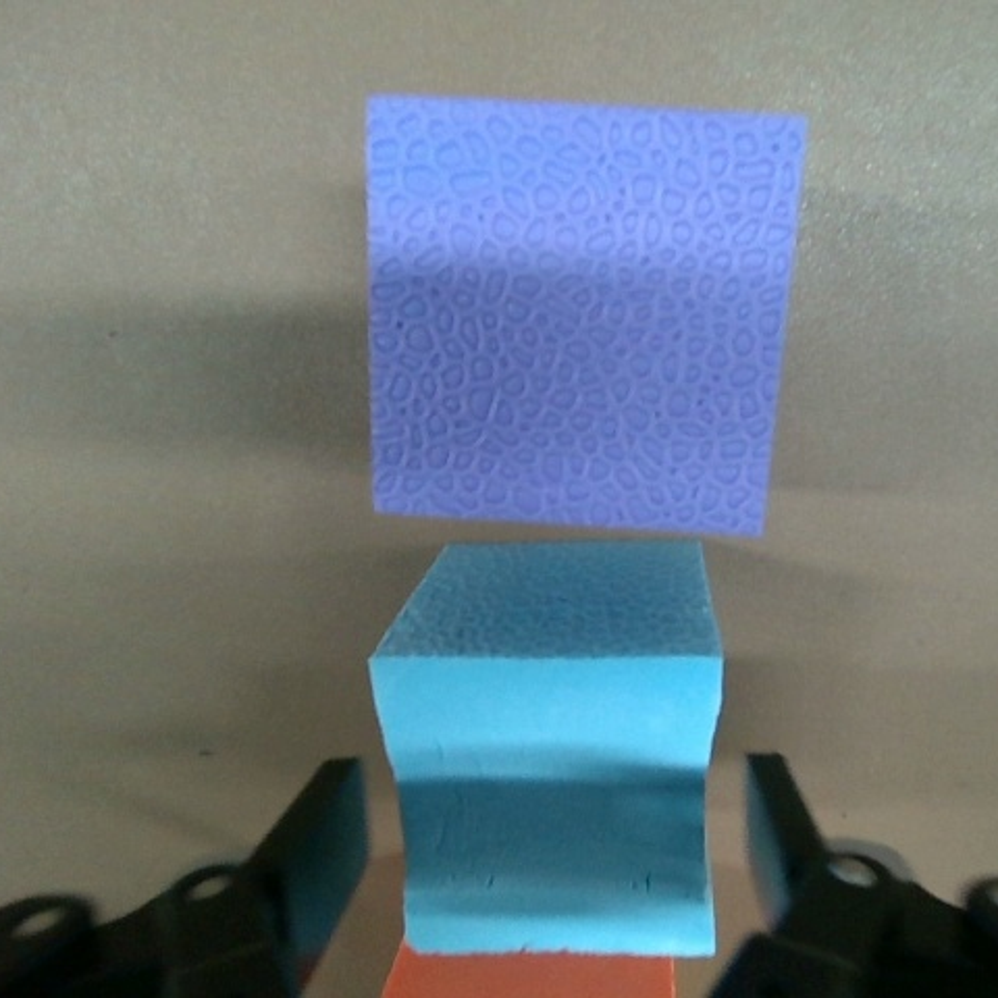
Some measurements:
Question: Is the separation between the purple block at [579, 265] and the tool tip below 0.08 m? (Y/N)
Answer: N

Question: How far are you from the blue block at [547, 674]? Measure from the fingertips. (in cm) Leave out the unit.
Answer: 5.1

